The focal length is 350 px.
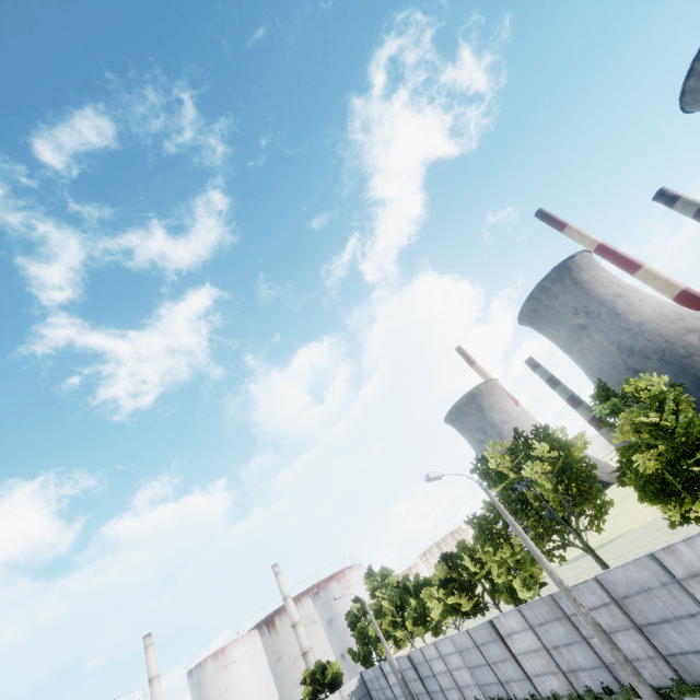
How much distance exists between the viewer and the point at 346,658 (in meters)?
67.0

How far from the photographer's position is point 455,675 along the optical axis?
24.3m

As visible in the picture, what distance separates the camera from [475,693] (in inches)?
899

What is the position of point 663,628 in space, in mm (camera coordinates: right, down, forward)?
(11121, 9879, 12422)

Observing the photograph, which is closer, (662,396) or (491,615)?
(662,396)

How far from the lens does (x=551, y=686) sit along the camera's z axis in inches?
680

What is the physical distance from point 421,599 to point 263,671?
5243 centimetres

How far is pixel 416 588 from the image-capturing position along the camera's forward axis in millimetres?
32188

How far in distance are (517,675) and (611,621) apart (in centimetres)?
868

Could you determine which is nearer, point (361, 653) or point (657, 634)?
point (657, 634)

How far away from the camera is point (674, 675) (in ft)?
40.8

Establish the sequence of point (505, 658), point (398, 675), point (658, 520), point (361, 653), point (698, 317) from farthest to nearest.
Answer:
1. point (698, 317)
2. point (361, 653)
3. point (658, 520)
4. point (398, 675)
5. point (505, 658)

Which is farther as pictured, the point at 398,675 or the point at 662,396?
the point at 398,675

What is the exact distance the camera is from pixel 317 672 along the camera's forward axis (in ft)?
143

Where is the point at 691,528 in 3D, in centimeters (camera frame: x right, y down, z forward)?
(2502, 1309, 2562)

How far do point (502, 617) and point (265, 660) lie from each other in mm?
67448

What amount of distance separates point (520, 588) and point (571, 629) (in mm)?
8202

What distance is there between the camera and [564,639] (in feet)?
52.6

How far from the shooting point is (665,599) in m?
12.2

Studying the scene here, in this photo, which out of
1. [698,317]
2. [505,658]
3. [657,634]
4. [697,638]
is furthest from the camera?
[698,317]

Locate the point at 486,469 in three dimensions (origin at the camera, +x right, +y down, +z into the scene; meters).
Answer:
(8.49, 7.46, 21.81)

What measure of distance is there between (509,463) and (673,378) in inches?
2842

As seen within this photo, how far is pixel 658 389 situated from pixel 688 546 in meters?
5.30
